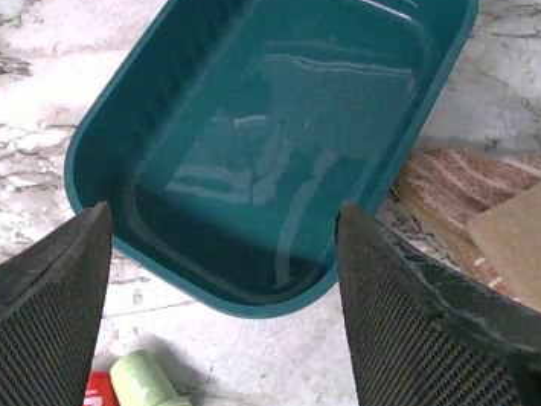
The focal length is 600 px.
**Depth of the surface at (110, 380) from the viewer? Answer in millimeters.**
It's 327 millimeters away.

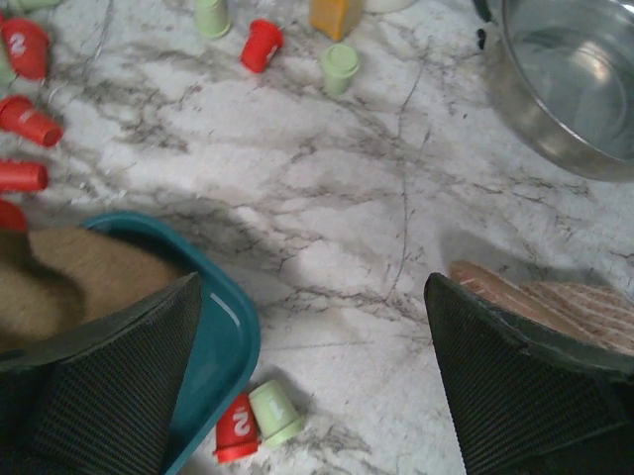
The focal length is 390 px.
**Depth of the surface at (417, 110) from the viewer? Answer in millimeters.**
It's 405 millimeters away.

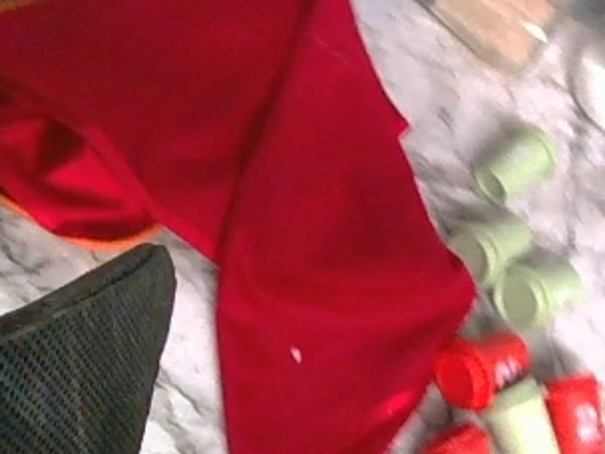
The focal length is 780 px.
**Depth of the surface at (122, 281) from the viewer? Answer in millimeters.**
It's 130 millimeters away.

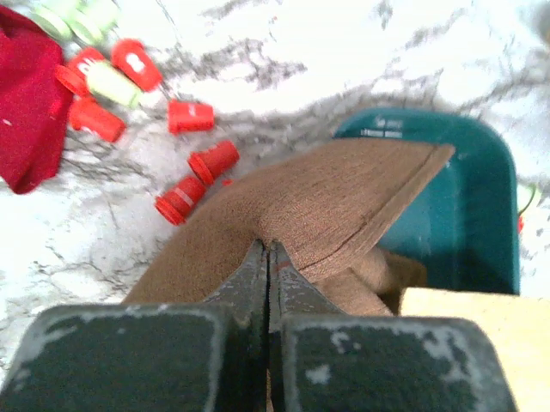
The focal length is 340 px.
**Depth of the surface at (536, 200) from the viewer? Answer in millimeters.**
It's 346 millimeters away.

